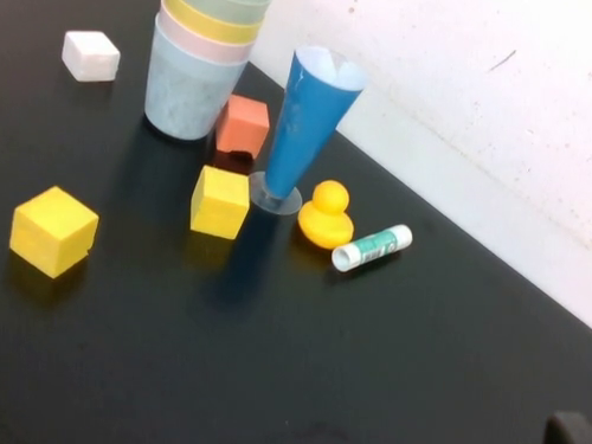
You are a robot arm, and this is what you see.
the white block span across:
4.8 centimeters.
the yellow cube at (x=53, y=227) grasp width:
5.6 centimeters.
the yellow cube at (x=53, y=227) vs the white block nearer:
The yellow cube.
camera range to the yellow cup at (x=211, y=27):
52.7 centimeters.
d(the white block at (x=90, y=53), the yellow cube at (x=53, y=227)):
22.6 centimeters.
